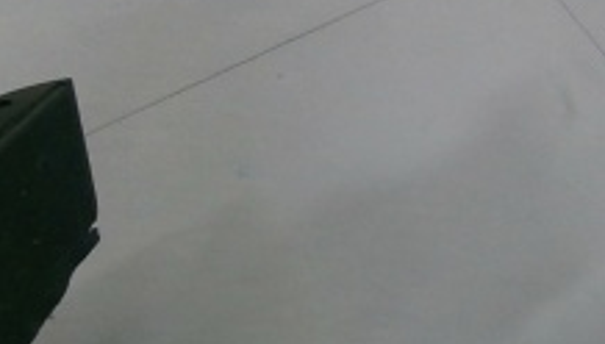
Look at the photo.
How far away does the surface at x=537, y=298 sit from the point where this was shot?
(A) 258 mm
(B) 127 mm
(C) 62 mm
B
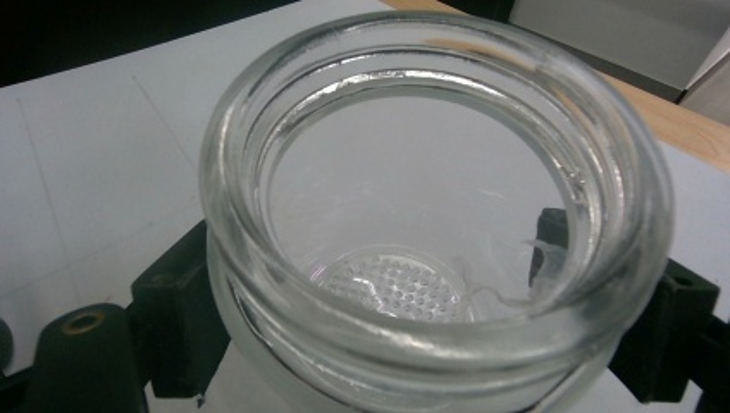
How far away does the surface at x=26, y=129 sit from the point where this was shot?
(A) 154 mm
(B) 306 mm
B
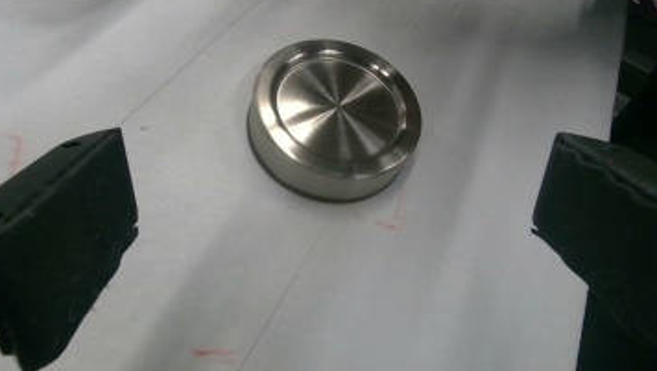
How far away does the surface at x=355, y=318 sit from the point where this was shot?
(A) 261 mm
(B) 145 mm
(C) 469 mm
B
